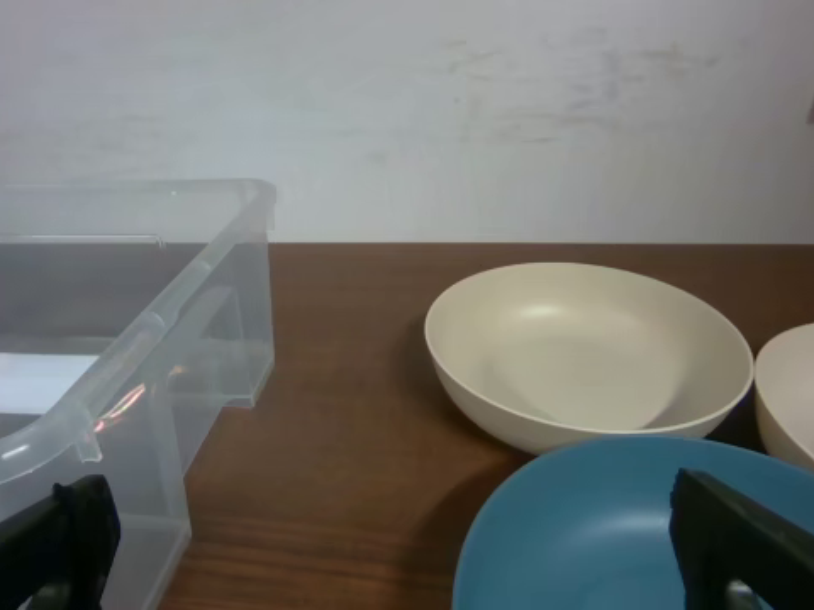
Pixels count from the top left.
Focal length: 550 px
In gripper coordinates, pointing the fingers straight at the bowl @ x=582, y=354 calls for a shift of 0.15 m right and 0.13 m down.
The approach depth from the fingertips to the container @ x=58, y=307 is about 0.33 m.
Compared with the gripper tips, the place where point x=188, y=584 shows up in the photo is lower.
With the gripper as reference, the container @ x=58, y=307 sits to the left.
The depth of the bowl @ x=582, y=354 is 0.41 m.
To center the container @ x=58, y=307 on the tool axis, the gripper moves 0.26 m left and 0.12 m down.
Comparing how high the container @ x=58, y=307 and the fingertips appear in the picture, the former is higher.
